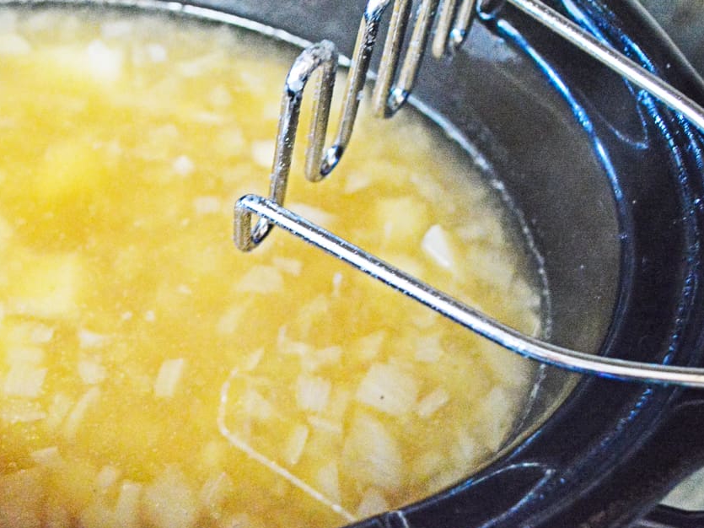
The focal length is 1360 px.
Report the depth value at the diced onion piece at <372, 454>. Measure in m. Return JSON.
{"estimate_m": 0.31}
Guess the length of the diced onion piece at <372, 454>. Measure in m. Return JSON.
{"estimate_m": 0.02}
